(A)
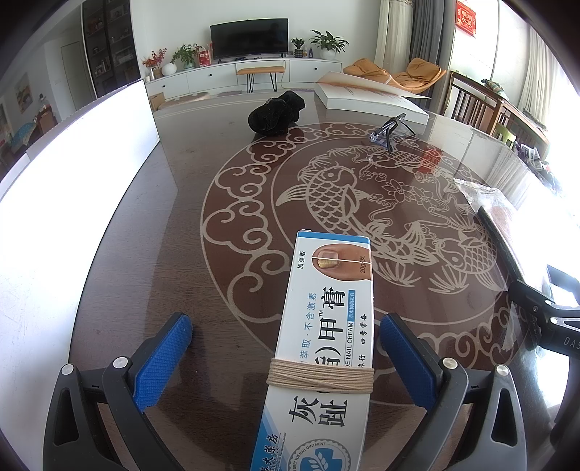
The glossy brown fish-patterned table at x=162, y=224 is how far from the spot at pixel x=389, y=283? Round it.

Approximately 17 centimeters.

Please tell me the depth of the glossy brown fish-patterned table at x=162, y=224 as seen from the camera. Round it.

Approximately 16 centimeters.

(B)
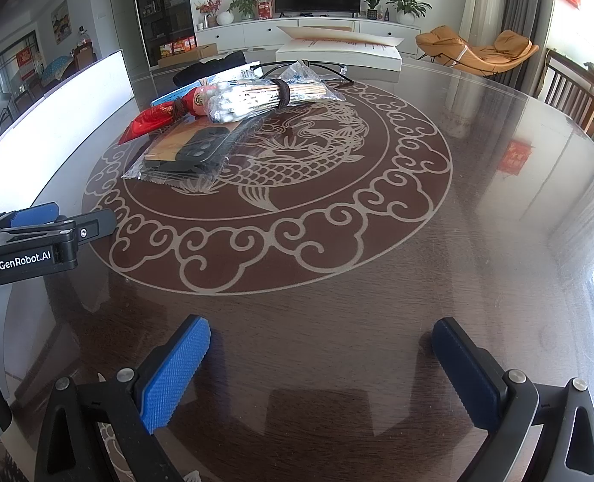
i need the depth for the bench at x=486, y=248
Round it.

Approximately 13 centimeters.

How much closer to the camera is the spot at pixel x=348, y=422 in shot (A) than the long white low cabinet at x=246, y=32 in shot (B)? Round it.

204 centimeters.

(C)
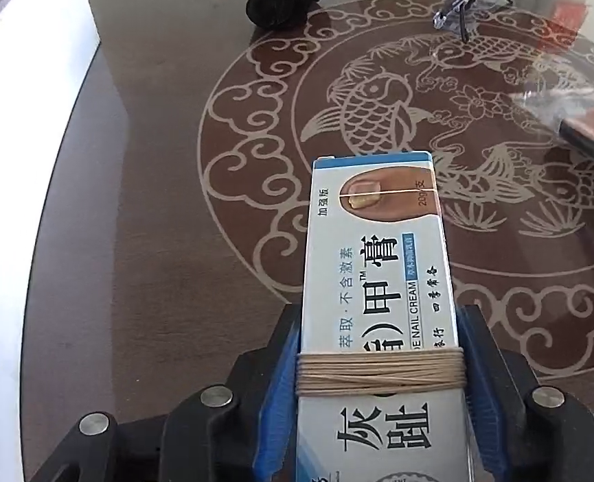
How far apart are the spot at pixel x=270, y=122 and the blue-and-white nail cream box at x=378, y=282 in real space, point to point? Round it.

Approximately 15 centimeters.

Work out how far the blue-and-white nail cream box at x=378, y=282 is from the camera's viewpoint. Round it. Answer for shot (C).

Approximately 12 centimeters.

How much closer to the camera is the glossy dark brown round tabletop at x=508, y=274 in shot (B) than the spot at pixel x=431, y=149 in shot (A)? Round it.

12 centimeters.

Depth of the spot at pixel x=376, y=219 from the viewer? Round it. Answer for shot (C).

Approximately 13 centimeters.

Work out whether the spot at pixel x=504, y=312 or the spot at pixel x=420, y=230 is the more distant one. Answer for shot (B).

The spot at pixel x=420, y=230.

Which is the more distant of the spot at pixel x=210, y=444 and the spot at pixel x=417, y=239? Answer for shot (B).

The spot at pixel x=417, y=239.

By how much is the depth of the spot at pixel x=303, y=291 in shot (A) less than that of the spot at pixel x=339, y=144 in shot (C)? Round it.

13 centimeters.

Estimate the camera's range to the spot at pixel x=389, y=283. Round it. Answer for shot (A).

Approximately 13 centimeters.

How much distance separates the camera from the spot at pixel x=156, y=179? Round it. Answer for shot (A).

Approximately 20 centimeters.

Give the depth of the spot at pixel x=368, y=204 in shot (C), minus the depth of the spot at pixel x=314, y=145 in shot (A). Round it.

-9 centimeters.

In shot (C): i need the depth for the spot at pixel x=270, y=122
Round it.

Approximately 24 centimeters.

